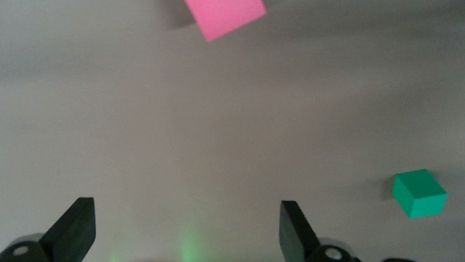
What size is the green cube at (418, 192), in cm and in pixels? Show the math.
True span ≈ 7.1 cm
Endpoints: (415, 170), (423, 216)
Apparent span = √((423 - 415)² + (216 - 170)²) = 47 px
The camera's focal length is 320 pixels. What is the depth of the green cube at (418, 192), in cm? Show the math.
Distance from the camera = focal length · true span / apparent span = 320 · 7.1 / 47 = 48.3 cm
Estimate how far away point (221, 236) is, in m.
0.570
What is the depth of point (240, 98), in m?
0.403
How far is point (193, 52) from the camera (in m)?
0.364
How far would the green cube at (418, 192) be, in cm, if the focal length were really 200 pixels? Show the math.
Distance from the camera = focal length · true span / apparent span = 200 · 7.1 / 47 = 30.2 cm
